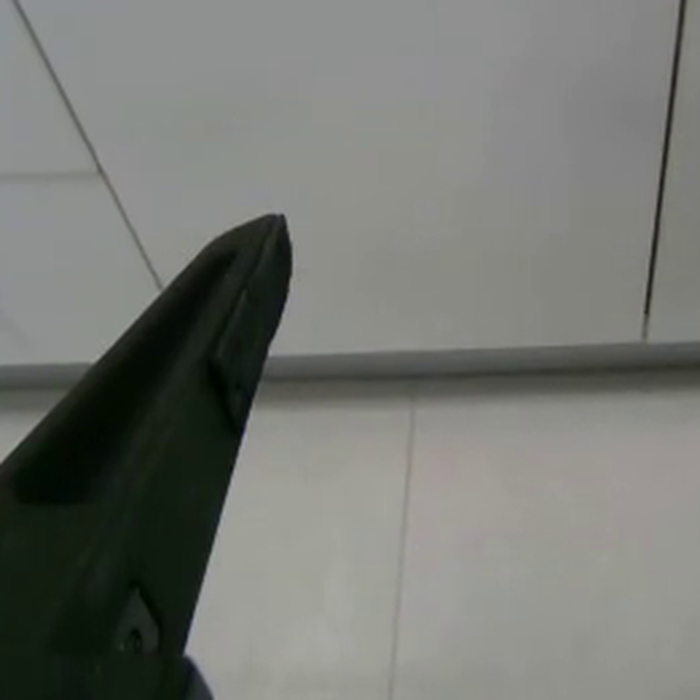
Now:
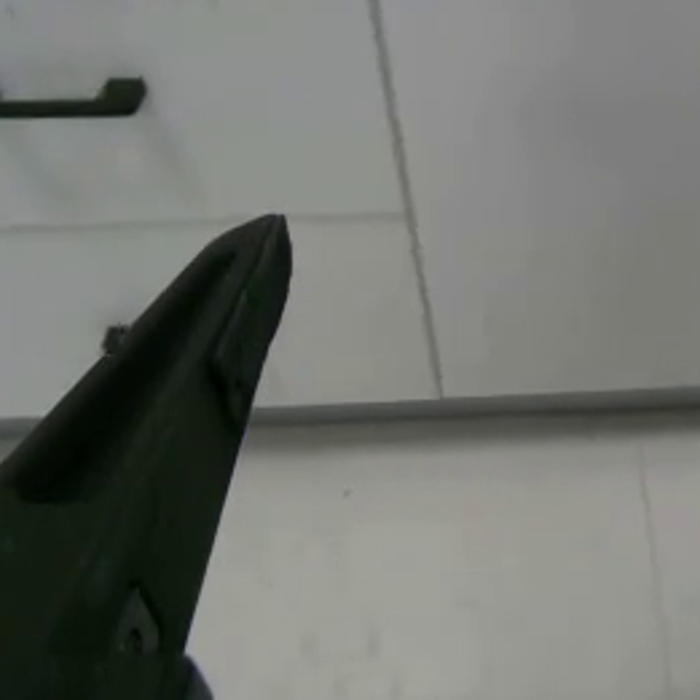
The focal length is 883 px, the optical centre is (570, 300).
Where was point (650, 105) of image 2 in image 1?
[291, 69]
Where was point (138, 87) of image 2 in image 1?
out of view
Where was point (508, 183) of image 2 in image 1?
[180, 144]
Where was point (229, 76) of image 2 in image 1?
out of view
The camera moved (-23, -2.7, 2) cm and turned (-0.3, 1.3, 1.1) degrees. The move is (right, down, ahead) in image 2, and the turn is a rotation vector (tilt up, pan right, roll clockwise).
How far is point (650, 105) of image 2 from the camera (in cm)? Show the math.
In image 1: (291, 69)
Lens distortion: small
Corrected for the turn = (291, 69) rotated by (0.3, -1.3, -1.1) degrees = (264, 68)
Shift in x = 264 - 650 = -386 px
Pixels from centre = 264 - 570 = -306 px
Depth = (focal length * move right - pixels from centre * move ahead) / shift = (883 * (-23) - (-306) * 2) / (-386) = (-20309 - (-612)) / (-386) = -19697 / (-386) = 51.0 cm
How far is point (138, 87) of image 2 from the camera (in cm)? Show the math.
In image 1: out of view, so can't triangulate
Depth by eye: about 46.8 cm
